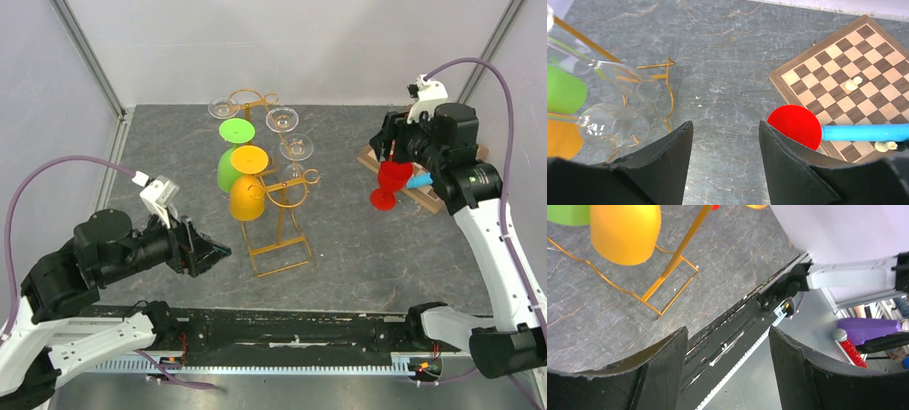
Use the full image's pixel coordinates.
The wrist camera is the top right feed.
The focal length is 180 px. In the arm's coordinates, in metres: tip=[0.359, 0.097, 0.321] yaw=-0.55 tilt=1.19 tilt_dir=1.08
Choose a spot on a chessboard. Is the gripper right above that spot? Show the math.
Chessboard: at (846, 64)
Going straight down, the gripper lands at: (746, 148)
Gap right in the picture ≈ 0.244 m
Gap up in the picture ≈ 0.188 m
Picture right, in the arm's axes = (cos(yaw), sin(yaw)) = (cos(-0.55), sin(-0.55)) = (0.853, -0.523)
Picture up, in the arm's axes = (-sin(yaw), cos(yaw)) = (0.523, 0.853)
Move = gap right × picture right + gap up × picture up = 0.244 × (0.853, -0.523) + 0.188 × (0.523, 0.853) = (0.306, 0.033) m
New position = tip + move = (0.359, 0.097) + (0.306, 0.033) = (0.665, 0.130) m
Length of the move = √(0.306² + 0.033²) = 0.308 m
Lined up (within 0.02 m)? 0.308 ≥ 0.02, so no
